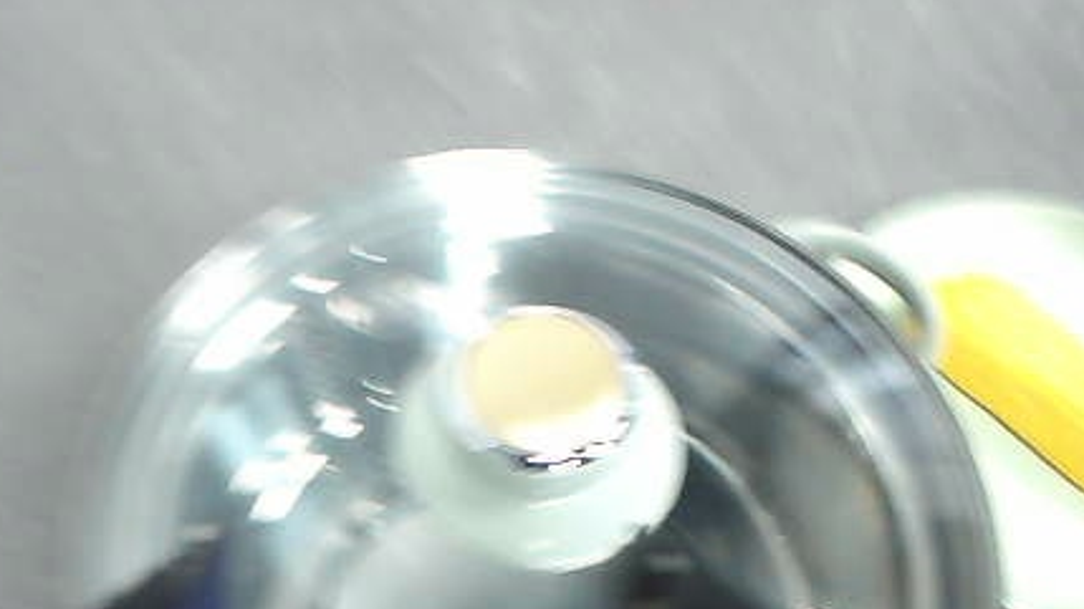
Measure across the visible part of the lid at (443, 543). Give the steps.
Physical size ≈ 23.8 cm
Edge pixels: (99, 543), (986, 543)
Apparent size = 986 - 99 = 887 px
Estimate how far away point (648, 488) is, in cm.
28.1
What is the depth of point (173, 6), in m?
0.635
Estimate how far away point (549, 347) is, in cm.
27.2
